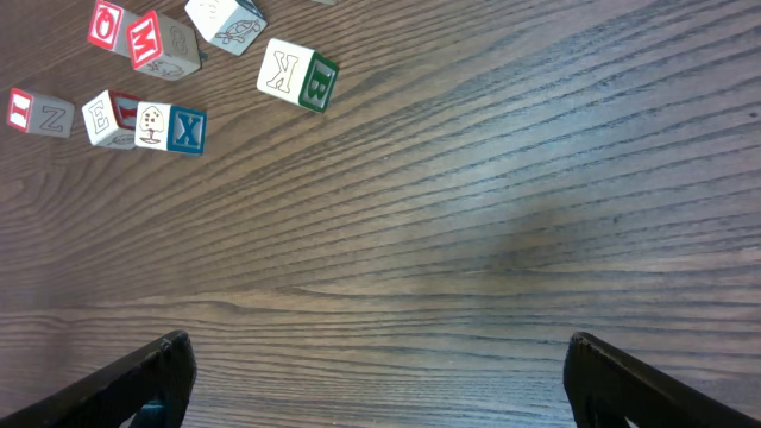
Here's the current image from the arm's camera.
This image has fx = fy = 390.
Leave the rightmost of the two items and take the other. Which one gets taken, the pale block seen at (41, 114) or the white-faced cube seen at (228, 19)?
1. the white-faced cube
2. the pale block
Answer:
2
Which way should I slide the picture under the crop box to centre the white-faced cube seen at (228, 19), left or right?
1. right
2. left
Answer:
1
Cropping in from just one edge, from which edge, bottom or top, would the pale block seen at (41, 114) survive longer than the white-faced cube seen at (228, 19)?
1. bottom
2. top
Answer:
2
